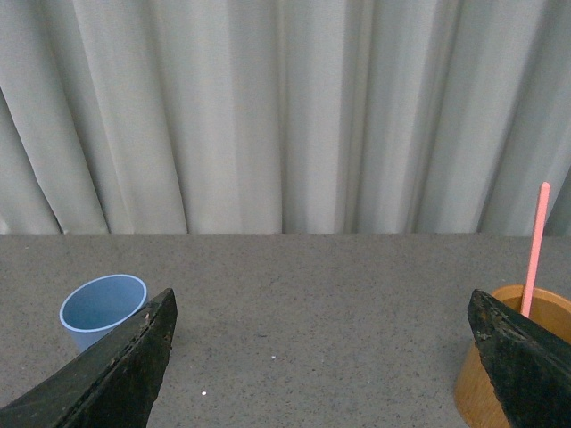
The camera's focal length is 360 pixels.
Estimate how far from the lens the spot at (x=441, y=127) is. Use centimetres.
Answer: 60.4 centimetres
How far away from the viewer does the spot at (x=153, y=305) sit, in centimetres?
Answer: 8.8 centimetres
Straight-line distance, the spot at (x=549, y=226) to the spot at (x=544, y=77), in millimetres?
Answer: 277 millimetres
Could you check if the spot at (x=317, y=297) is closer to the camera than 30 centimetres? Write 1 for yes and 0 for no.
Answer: 0
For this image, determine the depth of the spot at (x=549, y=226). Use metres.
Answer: 0.659 metres
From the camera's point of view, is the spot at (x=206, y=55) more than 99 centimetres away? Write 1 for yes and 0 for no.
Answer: 0
